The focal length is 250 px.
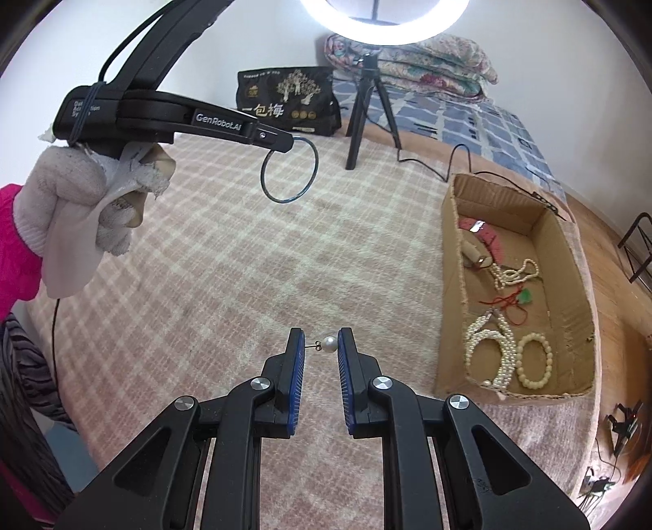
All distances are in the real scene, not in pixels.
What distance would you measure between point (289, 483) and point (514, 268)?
0.330m

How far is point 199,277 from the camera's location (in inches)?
10.12

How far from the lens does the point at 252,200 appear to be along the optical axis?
1.091ft

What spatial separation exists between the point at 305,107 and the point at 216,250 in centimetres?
34.6

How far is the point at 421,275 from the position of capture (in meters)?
0.250

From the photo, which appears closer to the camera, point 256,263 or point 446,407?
point 446,407

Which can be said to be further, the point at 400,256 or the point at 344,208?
the point at 344,208

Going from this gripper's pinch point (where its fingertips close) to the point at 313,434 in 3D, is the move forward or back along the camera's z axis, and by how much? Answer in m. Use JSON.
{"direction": "forward", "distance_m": 0.037}

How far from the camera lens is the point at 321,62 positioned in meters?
0.869

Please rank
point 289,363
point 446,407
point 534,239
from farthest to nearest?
point 534,239, point 289,363, point 446,407

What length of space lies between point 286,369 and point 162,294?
0.766 ft

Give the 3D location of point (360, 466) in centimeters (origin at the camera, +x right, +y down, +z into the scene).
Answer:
(3.0, 15.0, 14.8)

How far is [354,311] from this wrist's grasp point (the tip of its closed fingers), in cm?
10.4

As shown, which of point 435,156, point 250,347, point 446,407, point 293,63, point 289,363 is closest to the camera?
point 446,407

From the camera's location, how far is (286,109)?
438 mm

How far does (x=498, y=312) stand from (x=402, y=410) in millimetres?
207

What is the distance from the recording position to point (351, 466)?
0.149m

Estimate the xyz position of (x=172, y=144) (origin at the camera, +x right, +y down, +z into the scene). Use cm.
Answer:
(-36.9, -31.5, 49.0)

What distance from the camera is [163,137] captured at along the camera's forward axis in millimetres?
117

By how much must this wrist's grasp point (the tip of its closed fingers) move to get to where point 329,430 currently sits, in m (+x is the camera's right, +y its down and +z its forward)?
(0.005, 0.088, 0.039)

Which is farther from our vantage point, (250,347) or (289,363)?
(250,347)

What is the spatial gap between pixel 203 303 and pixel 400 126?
1.948 feet

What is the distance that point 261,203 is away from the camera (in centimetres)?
32.7

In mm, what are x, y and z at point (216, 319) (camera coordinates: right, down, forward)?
(-102, 48, 227)

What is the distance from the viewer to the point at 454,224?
0.697 ft

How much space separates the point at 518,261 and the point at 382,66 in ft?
3.283

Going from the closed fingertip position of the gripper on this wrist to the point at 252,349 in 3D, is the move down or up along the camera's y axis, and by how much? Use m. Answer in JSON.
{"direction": "down", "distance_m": 0.033}
